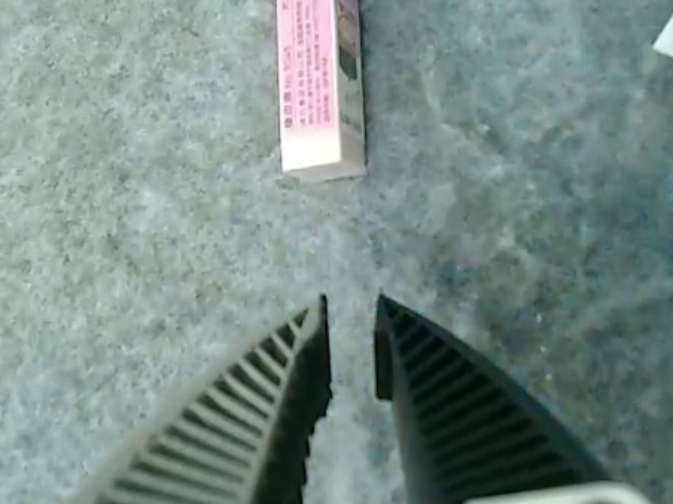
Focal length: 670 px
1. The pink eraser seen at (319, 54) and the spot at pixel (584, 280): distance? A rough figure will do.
Around 75 millimeters.
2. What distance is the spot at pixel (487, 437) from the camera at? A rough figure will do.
Around 94 millimeters.
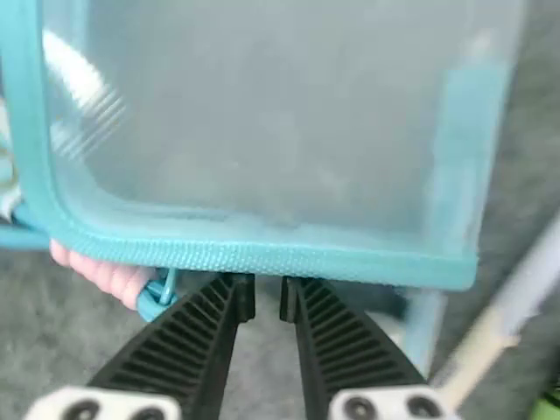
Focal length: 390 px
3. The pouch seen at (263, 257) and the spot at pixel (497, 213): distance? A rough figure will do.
Around 88 millimeters.
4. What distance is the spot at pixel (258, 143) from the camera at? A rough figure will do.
Around 142 millimeters.
